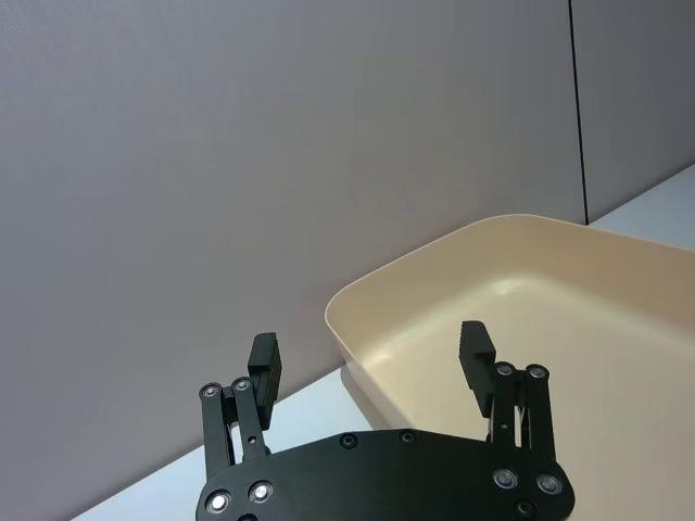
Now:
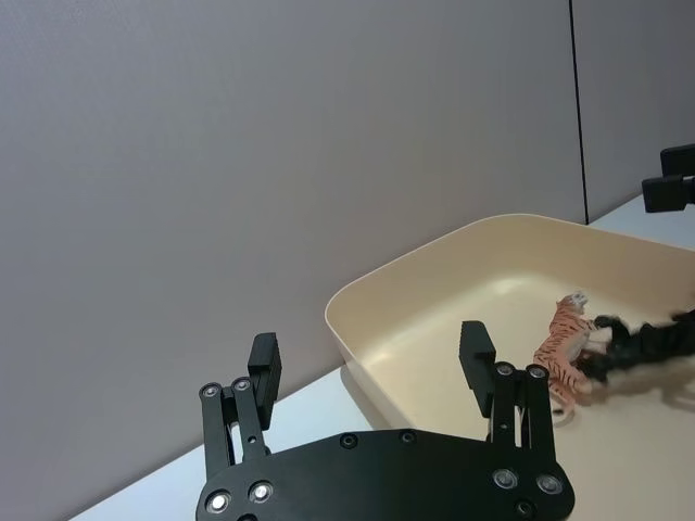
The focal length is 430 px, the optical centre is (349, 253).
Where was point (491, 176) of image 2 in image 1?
[490, 177]
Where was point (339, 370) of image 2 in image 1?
[339, 370]
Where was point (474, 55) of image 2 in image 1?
[473, 57]
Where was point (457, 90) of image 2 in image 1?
[457, 92]
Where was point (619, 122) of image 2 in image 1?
[618, 123]
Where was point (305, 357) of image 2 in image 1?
[305, 358]
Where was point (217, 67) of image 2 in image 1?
[218, 69]
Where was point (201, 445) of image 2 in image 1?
[201, 445]
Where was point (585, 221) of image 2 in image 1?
[585, 222]
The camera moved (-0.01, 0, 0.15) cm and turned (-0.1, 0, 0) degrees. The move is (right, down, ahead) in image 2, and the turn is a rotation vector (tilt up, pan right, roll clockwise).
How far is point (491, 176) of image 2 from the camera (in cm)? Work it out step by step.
Same point in image 1: (490, 177)
Lens distortion: small
With the camera's turn undone = (490, 177) rotated by (0.1, 0, 0) degrees = (490, 176)
Parallax in x = 490 - 491 = -1 px, too small to triangulate
Depth ≈ 45.6 cm
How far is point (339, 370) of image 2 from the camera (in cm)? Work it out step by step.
Same point in image 1: (339, 370)
Lens distortion: small
With the camera's turn undone = (339, 370) rotated by (0.1, 0, 0) degrees = (339, 369)
Parallax in y = 369 - 370 = -1 px, too small to triangulate
Depth ≈ 43.1 cm
